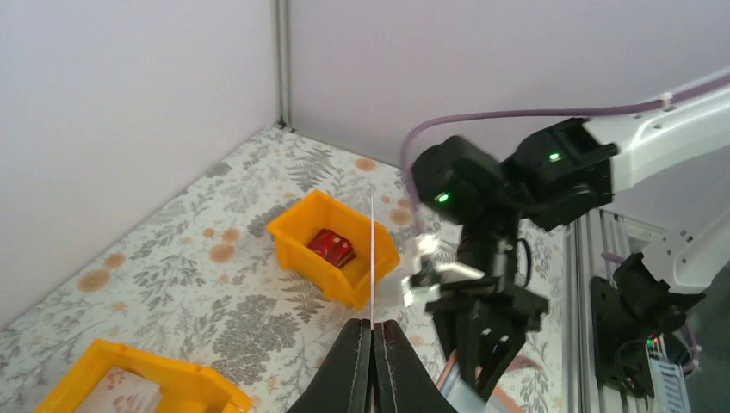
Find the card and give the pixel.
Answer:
[372, 259]

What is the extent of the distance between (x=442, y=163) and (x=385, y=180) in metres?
0.481

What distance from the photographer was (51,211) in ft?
1.604

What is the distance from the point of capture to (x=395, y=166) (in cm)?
92.1

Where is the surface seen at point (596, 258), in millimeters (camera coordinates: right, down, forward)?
(428, 99, 686)

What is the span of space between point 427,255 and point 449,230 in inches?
16.81

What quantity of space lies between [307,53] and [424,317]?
2.020ft

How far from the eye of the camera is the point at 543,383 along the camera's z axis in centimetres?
50.6

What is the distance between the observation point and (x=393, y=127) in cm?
86.6

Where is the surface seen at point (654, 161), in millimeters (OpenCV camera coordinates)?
(237, -36, 304)

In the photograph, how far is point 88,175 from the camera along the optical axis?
52.0cm

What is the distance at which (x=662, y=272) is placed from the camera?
46.2 centimetres

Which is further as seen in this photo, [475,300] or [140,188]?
[140,188]

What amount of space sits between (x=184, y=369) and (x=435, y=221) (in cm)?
48.2

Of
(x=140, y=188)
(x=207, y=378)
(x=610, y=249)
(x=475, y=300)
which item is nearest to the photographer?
(x=475, y=300)

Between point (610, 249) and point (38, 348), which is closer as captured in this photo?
point (38, 348)

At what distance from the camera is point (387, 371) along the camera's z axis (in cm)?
6.8

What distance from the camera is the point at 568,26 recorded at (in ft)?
2.050
